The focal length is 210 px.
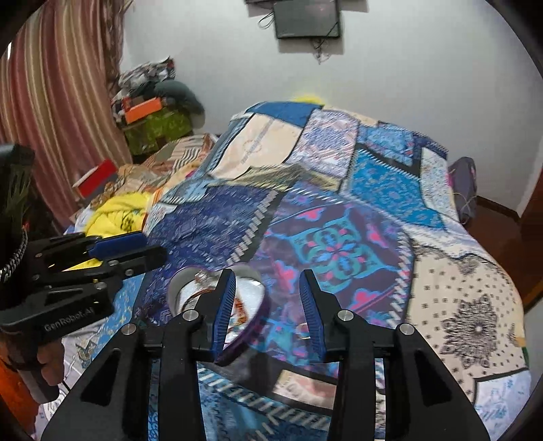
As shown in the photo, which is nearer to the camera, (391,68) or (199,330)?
(199,330)

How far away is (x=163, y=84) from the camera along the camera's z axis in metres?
1.178

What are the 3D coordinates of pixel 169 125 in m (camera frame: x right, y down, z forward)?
(-0.741, -0.773, 1.385)

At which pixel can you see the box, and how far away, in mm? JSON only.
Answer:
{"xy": [248, 271], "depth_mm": 212}

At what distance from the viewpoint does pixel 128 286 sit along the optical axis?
0.874 feet

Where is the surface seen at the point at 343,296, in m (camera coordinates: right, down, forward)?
(0.086, 0.079, 0.207)

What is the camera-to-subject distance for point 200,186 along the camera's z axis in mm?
403

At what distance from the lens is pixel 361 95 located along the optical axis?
1.046 meters

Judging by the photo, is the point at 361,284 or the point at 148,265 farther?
the point at 361,284

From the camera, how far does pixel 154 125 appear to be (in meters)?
1.270

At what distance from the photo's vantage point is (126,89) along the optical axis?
121.0 centimetres

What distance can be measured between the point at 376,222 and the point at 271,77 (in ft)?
4.435

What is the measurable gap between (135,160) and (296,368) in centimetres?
196.5

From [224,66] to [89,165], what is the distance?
4.429 feet

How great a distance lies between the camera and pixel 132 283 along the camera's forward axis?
26.4 cm

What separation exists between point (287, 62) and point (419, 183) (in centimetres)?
114.4

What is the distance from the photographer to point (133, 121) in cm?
120.6
